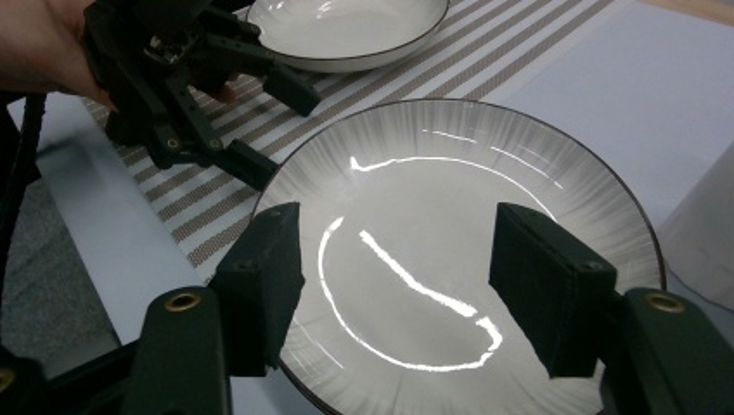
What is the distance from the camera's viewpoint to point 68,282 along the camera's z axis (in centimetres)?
98.3

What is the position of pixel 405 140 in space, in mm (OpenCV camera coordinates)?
(24, -40, 230)

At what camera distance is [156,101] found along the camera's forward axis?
0.196 meters

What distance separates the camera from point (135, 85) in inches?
7.51

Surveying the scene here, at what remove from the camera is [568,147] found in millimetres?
197

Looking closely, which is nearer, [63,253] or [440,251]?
[440,251]

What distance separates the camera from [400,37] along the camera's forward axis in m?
0.337

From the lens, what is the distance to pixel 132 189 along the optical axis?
258mm

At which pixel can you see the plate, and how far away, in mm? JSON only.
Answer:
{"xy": [450, 251], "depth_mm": 195}

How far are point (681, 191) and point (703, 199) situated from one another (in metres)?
0.068

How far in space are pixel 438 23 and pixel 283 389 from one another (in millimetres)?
278

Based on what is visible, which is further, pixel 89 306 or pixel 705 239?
pixel 89 306

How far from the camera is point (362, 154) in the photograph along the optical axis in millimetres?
227

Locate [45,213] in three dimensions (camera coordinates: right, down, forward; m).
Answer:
(-0.977, 0.020, 1.140)

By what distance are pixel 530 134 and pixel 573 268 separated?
160mm

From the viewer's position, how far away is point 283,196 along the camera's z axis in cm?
20.0

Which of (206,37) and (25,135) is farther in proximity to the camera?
(25,135)

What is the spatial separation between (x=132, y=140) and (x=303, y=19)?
0.204 meters
